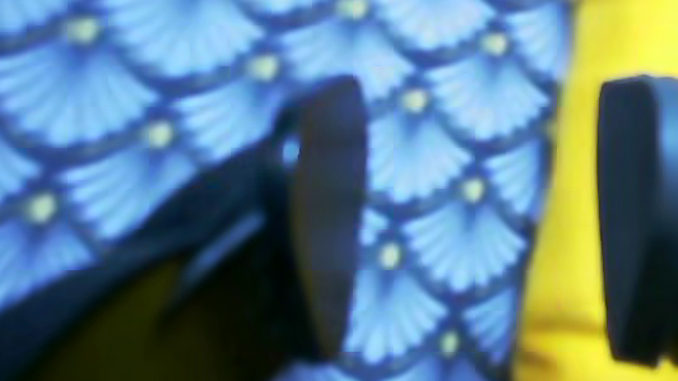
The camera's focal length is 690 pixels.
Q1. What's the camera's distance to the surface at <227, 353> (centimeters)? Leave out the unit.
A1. 9.2

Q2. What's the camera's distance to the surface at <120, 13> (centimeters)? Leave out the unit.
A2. 16.9

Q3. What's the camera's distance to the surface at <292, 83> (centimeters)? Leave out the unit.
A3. 17.2

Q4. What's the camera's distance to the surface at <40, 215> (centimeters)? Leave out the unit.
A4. 16.5

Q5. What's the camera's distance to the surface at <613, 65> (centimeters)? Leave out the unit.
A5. 16.4

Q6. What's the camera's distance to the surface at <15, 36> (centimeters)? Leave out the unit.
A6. 16.6

